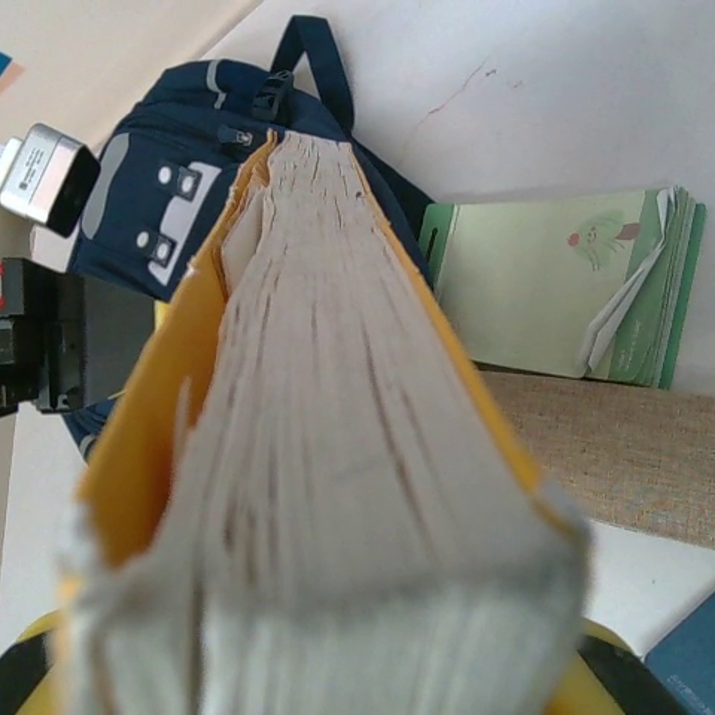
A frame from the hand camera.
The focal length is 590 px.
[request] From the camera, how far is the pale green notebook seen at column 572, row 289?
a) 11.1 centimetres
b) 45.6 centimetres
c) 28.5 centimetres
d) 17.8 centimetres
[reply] c
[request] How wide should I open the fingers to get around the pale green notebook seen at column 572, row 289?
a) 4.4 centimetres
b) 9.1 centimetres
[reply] b
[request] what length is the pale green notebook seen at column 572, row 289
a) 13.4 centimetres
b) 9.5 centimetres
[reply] a
